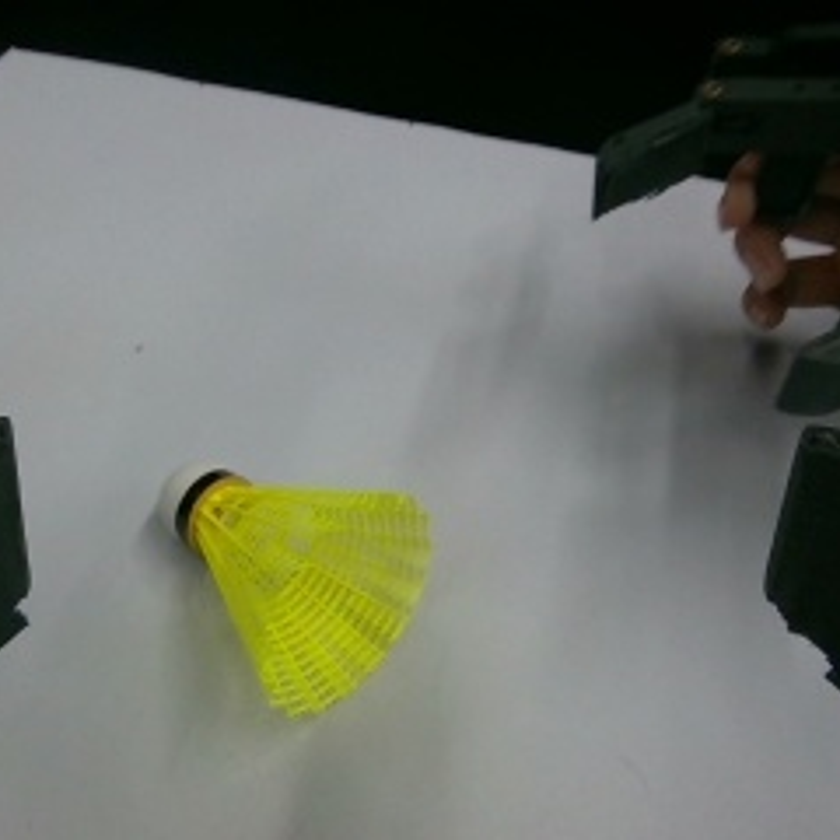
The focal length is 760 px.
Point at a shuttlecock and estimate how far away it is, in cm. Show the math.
Pixel: (309, 582)
Edge pixels: (282, 708), (304, 488)
Size in the image = √((304 - 282)² + (708 - 488)²) = 221 px
Real size ≈ 6.0 cm
Depth = focal length × real size / size in the image = 760 × 6.0 / 221 = 20.6 cm
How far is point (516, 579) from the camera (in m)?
0.241
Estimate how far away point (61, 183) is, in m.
0.375
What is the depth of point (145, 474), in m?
0.262
